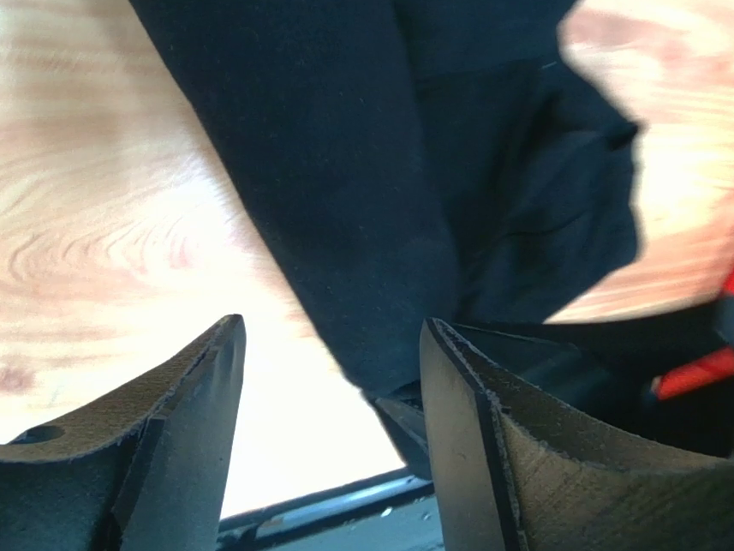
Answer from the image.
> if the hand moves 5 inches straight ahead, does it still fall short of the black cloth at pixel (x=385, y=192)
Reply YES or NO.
NO
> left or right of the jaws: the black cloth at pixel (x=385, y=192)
Easy: right.
